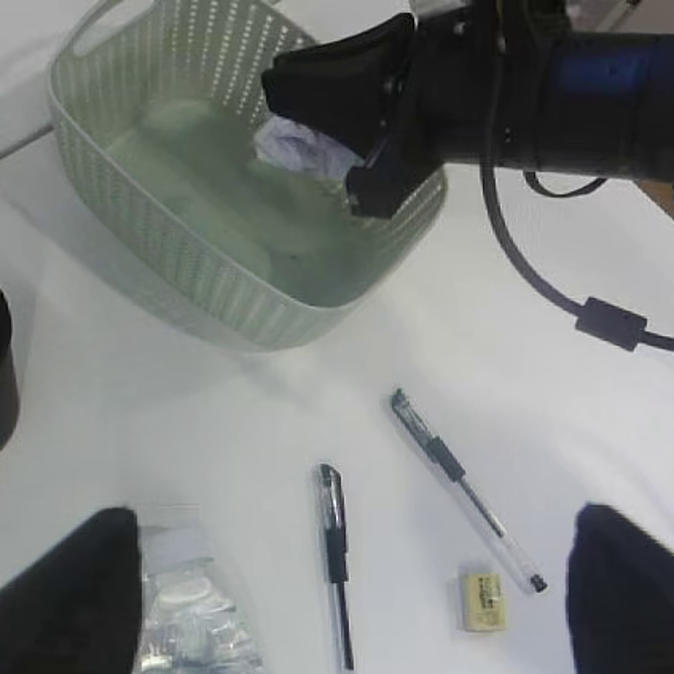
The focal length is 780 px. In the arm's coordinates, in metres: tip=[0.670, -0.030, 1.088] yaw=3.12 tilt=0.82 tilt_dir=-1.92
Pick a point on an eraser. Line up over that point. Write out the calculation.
Eraser: at (478, 599)
Going straight down, the gripper lands at: (140, 647)
Error right in the picture ~ 0.188 m
Error up in the picture ~ 0.029 m
Picture right, in the arm's axes = (cos(yaw), sin(yaw)) = (cos(3.12), sin(3.12)) = (-1.000, 0.022)
Picture up, in the arm's axes = (-sin(yaw), cos(yaw)) = (-0.022, -1.000)
Move = error right * picture right + error up * picture up = 0.188 * (-1.000, 0.022) + 0.029 * (-0.022, -1.000) = (-0.189, -0.025) m
Goal = tip + move = (0.670, -0.030) + (-0.189, -0.025) = (0.481, -0.055) m
Distance to move = sqrt((-0.189)**2 + (-0.025)**2) = 0.191 m
Lined up before the move (within 0.02 m)? 0.191 >= 0.02, so no
